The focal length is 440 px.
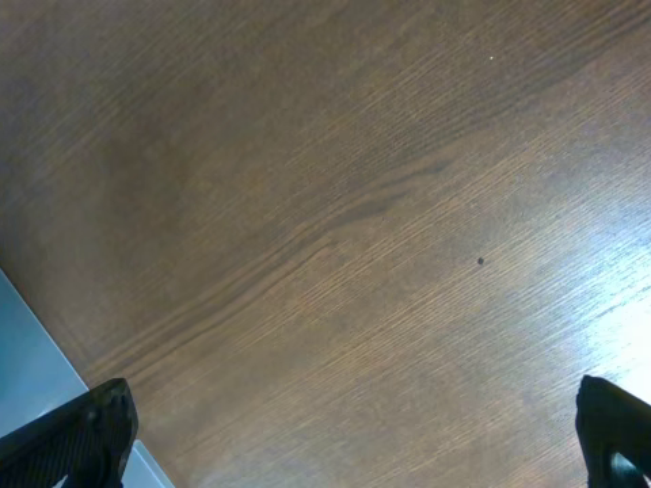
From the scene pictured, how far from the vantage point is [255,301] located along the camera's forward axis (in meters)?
0.344

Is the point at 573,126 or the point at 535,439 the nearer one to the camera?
the point at 573,126

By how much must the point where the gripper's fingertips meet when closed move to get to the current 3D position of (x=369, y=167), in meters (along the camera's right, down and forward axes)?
(0.028, -0.090, 0.225)

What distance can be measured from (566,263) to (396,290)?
122 mm

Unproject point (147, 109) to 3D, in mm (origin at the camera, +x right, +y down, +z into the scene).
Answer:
(-136, -103, 341)

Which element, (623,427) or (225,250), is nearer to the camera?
(623,427)

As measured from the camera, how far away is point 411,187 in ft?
1.038

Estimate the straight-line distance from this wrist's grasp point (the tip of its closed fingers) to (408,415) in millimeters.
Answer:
267

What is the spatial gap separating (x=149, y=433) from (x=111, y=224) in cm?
17.6

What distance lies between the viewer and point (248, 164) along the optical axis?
0.333 meters

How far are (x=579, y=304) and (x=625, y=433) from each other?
0.265m

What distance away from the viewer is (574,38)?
288 millimetres

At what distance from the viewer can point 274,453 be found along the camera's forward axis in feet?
1.171

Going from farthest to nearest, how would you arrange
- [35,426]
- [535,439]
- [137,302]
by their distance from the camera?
[137,302]
[535,439]
[35,426]

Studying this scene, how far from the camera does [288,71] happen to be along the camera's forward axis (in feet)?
1.053

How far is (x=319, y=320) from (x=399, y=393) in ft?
0.273

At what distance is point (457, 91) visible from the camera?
30.4 cm

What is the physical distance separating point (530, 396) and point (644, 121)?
0.690 ft

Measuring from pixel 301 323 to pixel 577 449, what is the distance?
0.228 meters

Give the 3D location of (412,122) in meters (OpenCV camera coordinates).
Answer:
(0.063, -0.087, 0.311)

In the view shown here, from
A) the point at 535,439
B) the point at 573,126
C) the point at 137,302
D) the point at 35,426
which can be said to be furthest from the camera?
the point at 137,302

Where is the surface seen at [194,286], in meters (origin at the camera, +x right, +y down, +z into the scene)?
(-0.102, 0.033, 0.351)

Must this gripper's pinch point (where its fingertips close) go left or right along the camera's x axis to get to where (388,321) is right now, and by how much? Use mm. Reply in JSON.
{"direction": "right", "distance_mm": 43}

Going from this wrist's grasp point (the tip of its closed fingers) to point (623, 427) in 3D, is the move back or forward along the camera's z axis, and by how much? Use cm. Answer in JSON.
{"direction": "back", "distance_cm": 1.8}

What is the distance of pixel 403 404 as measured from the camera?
0.336 meters

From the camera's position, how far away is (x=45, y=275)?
0.371 m

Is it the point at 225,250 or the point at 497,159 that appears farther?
the point at 225,250
